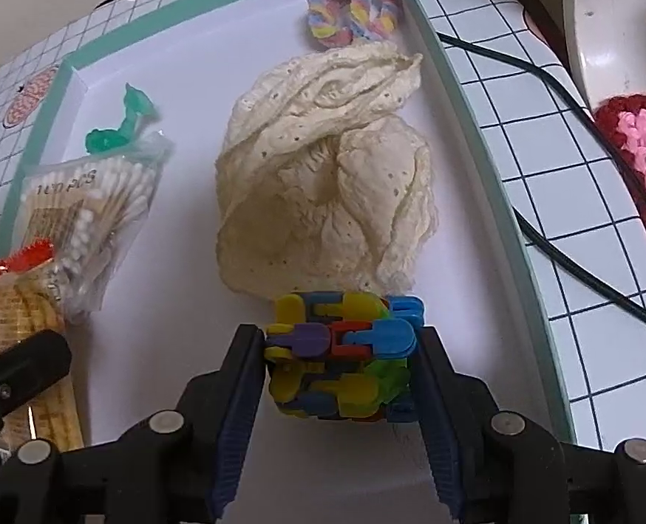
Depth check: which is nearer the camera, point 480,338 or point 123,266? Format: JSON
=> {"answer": "point 480,338"}
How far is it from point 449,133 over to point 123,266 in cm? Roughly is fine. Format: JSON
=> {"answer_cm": 15}
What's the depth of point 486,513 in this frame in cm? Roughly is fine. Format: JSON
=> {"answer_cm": 7}
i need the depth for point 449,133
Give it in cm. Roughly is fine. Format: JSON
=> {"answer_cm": 17}
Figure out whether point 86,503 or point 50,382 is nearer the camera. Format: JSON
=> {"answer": "point 86,503"}
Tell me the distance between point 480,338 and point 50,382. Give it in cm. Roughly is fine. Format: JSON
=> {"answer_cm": 15}
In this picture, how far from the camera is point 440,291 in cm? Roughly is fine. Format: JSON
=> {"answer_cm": 15}
